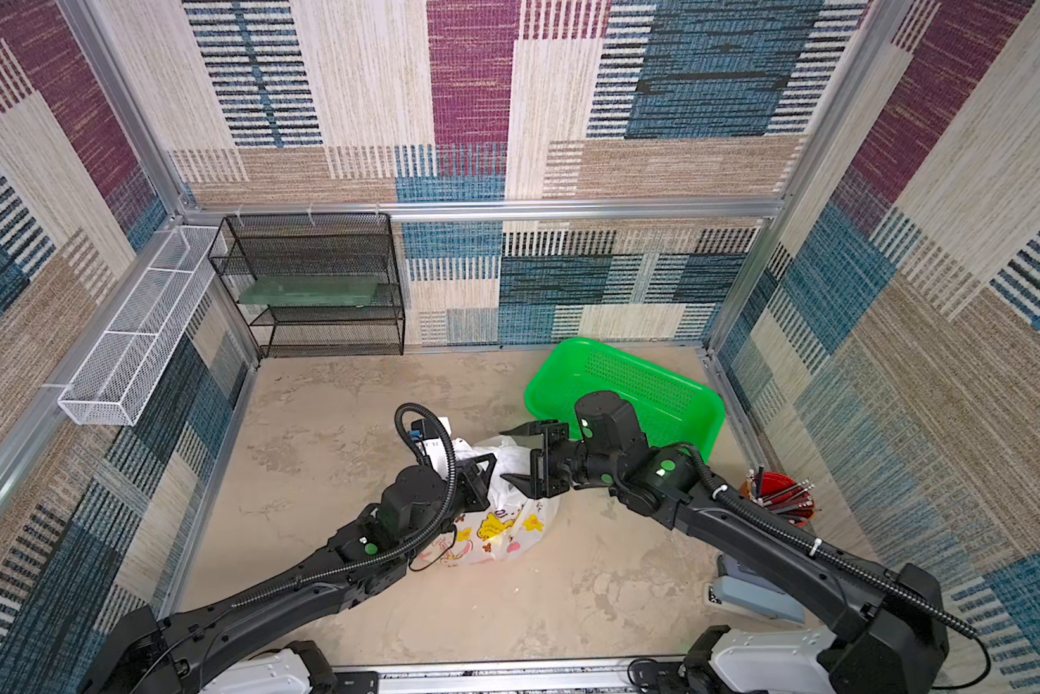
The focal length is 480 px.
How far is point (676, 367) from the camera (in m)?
1.195
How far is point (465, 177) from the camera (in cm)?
92.7
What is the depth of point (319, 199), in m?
0.953
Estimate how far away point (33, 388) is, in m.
0.634
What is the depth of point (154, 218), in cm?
90.0
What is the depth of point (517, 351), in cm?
124.4
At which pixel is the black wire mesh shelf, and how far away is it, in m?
(315, 284), 1.089 m
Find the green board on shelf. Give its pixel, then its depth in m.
(303, 290), 0.977 m
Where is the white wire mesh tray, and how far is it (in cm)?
(114, 386), 71.4 cm
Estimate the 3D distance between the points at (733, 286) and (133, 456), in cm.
128.5
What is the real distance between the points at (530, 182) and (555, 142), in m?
0.084
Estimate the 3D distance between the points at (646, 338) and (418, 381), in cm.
60.7
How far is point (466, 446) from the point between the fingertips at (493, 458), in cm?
4.9
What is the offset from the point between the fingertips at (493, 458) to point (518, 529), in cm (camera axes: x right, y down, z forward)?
4.7, 13.2, 7.7
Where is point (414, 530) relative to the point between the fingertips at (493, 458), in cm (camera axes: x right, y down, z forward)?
-10.4, 6.2, -17.5
